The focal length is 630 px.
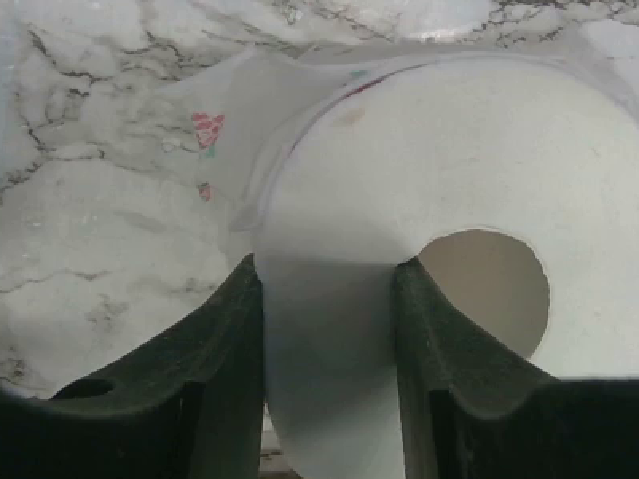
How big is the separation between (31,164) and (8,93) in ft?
0.088

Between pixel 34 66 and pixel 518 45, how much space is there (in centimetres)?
19.3

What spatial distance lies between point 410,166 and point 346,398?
5.3 centimetres

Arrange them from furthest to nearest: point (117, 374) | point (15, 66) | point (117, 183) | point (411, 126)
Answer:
point (117, 183) → point (15, 66) → point (411, 126) → point (117, 374)

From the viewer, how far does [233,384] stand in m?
0.086

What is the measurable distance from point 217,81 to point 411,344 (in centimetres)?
16.6

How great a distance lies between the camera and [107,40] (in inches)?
8.99

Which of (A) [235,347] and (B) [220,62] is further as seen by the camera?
(B) [220,62]

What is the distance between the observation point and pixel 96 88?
0.764 feet

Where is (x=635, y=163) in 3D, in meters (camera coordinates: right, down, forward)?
(0.070, -0.017, 0.133)

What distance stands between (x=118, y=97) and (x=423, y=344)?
183 millimetres

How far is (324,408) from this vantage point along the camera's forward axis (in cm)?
14.0

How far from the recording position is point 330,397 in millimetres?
139

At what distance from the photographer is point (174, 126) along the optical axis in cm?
24.3

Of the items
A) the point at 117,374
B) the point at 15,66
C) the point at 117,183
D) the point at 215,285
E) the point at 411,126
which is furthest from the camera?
the point at 215,285

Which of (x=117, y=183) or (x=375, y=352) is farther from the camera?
(x=117, y=183)

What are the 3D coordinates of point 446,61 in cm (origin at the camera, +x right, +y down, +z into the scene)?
(2.5, -3.5, 12.0)

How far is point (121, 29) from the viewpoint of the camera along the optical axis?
22.8cm

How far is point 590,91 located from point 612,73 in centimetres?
17.3

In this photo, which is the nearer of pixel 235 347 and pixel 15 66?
pixel 235 347

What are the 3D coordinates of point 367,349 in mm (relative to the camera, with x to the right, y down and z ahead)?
(10, 23, 137)

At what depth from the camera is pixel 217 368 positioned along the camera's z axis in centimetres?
8.5

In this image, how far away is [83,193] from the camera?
0.244m
